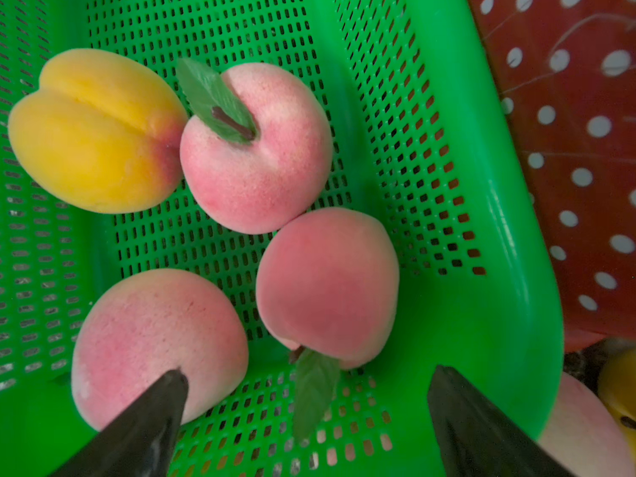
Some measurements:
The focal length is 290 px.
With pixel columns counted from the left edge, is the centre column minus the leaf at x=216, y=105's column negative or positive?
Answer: Positive.
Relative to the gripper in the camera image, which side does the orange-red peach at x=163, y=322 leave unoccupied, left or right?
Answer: Right.
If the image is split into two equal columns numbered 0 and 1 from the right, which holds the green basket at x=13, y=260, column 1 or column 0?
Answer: Column 1.
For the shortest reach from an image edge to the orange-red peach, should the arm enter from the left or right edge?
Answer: Left.
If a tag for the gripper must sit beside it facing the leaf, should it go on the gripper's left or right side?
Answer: Left.
